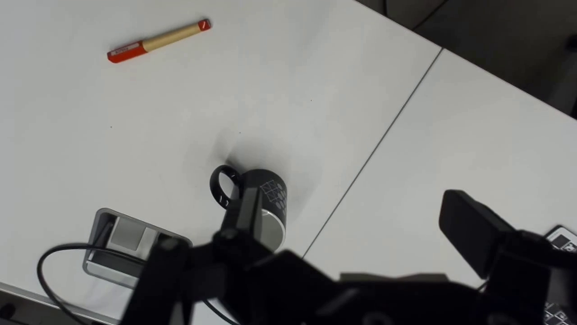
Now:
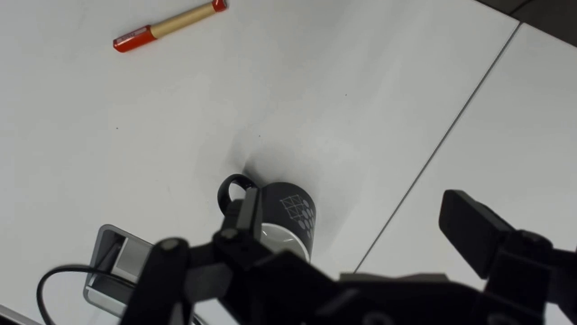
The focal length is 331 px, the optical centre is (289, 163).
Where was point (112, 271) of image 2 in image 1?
[107, 246]
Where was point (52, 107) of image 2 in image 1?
[47, 108]
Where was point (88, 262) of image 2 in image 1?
[87, 241]
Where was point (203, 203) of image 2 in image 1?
[193, 187]
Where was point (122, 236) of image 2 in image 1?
[115, 216]
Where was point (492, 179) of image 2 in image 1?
[420, 163]
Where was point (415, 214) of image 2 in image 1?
[364, 191]
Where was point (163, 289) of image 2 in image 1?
on the gripper
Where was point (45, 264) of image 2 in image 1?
[45, 244]
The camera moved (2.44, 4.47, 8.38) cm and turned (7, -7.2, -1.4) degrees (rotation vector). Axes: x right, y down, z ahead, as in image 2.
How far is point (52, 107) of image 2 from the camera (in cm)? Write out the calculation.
In image 1: (47, 108)
Lens distortion: small
With the camera's turn undone = (47, 108) rotated by (-7, 7.2, 1.4) degrees = (109, 147)
Disparity in x = 109 − 52 = 57 px
Pixels from centre = 109 − 289 = -180 px
Depth = (focal length × move right − pixels from centre × move ahead) ÷ disparity = (331 × 2.44 − (-180) × 8.38) ÷ 57 = (807.64 − (-1508.4)) ÷ 57 = 2316.04 ÷ 57 = 40.6 cm
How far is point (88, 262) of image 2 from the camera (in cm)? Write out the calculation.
In image 1: (87, 241)
Lens distortion: small
With the camera's turn undone = (87, 241) rotated by (-7, 7.2, 1.4) degrees = (132, 274)
Disparity in x = 132 − 88 = 44 px
Pixels from centre = 132 − 289 = -157 px
Depth = (focal length × move right − pixels from centre × move ahead) ÷ disparity = (331 × 2.44 − (-157) × 8.38) ÷ 44 = (807.64 − (-1315.66)) ÷ 44 = 2123.3 ÷ 44 = 48.3 cm
